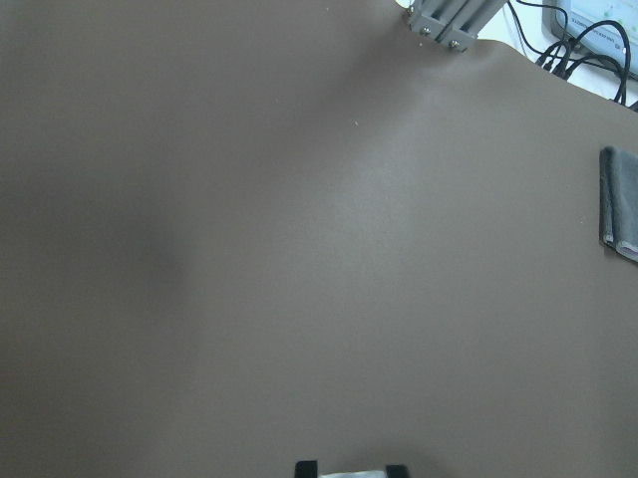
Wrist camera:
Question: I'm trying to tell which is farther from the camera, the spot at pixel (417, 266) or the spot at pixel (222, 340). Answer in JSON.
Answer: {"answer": "spot at pixel (417, 266)"}

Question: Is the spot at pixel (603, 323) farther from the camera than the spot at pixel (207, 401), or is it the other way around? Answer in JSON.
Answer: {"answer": "spot at pixel (603, 323)"}

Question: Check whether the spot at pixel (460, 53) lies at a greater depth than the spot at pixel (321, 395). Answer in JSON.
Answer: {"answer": true}

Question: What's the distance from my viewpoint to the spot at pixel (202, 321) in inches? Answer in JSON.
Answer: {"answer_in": 12.6}

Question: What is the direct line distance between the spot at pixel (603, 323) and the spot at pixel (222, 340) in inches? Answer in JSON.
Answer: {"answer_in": 13.9}

